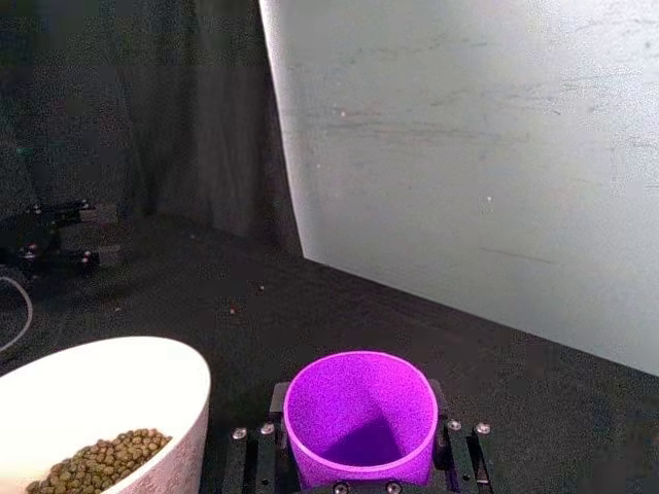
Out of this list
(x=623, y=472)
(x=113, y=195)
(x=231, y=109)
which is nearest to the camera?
(x=623, y=472)

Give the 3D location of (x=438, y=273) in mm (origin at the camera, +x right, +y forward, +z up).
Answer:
(211, 783, -49)

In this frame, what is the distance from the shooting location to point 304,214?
1013 mm

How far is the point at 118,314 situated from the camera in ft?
1.50

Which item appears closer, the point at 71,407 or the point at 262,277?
the point at 71,407

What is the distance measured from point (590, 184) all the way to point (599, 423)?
0.39m

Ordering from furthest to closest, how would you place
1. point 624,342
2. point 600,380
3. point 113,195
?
point 113,195, point 624,342, point 600,380

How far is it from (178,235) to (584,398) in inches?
25.02

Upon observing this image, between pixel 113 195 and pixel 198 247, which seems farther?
pixel 113 195

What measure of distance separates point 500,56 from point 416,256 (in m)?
0.38

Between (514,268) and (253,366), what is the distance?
0.49m

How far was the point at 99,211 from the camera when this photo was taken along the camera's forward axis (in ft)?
1.38

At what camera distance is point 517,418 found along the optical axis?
0.921 feet

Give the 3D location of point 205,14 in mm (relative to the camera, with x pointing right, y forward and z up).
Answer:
(-257, 836, 485)

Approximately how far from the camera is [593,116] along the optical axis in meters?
0.53

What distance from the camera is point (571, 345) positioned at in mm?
639

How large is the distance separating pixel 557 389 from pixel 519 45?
48.2cm

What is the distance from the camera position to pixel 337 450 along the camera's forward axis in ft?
0.54

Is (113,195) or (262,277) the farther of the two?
(113,195)

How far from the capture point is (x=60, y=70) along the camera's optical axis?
0.72 m

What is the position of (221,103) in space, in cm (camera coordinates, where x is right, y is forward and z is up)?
(-23.5, 88.6, 31.7)

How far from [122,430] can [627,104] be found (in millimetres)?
635

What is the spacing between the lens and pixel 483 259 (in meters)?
0.71
